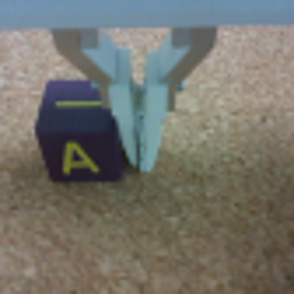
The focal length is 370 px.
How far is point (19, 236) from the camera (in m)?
0.158
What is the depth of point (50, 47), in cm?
24.9
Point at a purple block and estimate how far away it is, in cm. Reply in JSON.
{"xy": [78, 141], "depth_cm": 15.3}
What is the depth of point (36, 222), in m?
0.162
